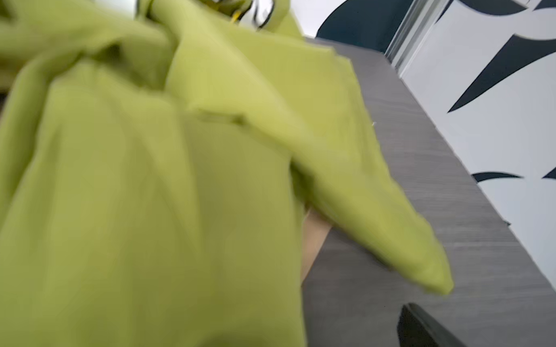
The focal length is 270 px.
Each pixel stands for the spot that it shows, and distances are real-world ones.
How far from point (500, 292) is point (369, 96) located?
226 mm

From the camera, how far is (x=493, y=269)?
0.718 feet

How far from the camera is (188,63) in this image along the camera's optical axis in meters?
0.105

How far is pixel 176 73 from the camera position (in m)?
0.105

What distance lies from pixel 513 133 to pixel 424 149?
0.398 feet

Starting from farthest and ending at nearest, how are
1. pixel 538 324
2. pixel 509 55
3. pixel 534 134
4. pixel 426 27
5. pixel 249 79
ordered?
pixel 426 27 > pixel 509 55 > pixel 534 134 > pixel 538 324 > pixel 249 79

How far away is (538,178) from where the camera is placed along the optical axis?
11.79 inches

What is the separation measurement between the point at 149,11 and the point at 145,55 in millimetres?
59

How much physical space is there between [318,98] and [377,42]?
35.3 cm

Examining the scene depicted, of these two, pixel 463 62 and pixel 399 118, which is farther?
pixel 463 62

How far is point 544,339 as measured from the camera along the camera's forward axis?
19.1cm

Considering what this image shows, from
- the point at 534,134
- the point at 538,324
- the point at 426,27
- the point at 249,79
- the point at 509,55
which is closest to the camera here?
the point at 249,79

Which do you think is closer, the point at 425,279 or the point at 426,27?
the point at 425,279

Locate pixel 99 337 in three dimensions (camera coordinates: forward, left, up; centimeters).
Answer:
(4.7, 3.1, -2.7)

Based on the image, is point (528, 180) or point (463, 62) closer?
point (528, 180)

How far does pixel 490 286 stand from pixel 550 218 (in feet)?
0.504

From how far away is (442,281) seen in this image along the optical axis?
0.164m

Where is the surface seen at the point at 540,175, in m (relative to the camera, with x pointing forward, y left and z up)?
(0.298, -0.281, -0.001)

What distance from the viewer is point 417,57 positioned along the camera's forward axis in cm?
45.7

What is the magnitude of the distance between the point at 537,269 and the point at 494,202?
0.388ft

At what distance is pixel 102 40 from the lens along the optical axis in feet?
0.340

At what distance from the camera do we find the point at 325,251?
184mm

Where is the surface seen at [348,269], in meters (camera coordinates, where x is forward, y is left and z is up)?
(0.182, -0.046, -0.059)
